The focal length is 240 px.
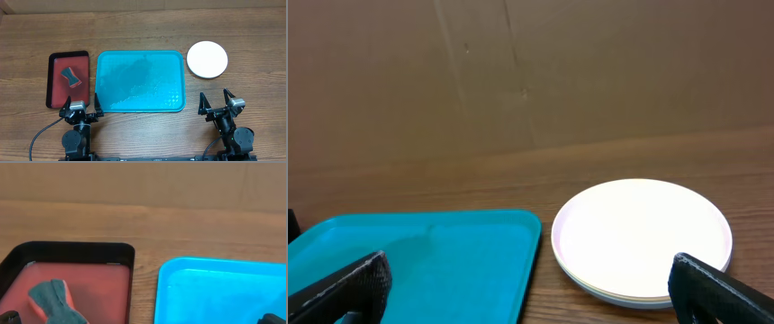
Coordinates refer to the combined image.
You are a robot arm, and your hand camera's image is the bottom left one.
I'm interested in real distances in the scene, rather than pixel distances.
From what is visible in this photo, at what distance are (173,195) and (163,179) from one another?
0.046 meters

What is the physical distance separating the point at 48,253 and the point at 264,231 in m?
0.429

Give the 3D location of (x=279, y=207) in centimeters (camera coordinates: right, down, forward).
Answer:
(33.8, -8.9, 59.8)

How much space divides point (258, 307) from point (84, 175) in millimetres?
493

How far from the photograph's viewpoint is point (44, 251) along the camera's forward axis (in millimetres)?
387

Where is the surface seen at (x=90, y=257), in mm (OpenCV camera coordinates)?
(-84, 23, 391)

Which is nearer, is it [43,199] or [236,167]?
[236,167]

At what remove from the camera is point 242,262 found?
0.386 meters

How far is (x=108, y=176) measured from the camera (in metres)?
0.608

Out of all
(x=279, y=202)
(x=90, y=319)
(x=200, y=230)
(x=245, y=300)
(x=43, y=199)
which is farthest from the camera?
(x=43, y=199)

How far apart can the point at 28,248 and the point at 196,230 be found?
323 millimetres

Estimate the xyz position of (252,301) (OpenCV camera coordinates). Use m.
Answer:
(0.149, 0.078, 0.333)

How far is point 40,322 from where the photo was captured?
0.971 ft

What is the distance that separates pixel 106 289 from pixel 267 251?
30.3 centimetres

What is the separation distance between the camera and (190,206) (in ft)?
2.036

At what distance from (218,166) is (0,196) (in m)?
0.590

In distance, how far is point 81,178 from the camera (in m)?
0.618

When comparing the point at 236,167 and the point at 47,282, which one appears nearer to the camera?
the point at 47,282

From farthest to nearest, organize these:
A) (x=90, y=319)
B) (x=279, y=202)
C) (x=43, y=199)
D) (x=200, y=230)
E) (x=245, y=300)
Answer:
(x=43, y=199), (x=279, y=202), (x=200, y=230), (x=245, y=300), (x=90, y=319)

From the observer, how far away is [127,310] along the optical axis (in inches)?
12.02

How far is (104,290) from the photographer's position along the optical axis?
348 millimetres

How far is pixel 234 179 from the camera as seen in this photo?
57.7 cm

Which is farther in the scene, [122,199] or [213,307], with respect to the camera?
[122,199]
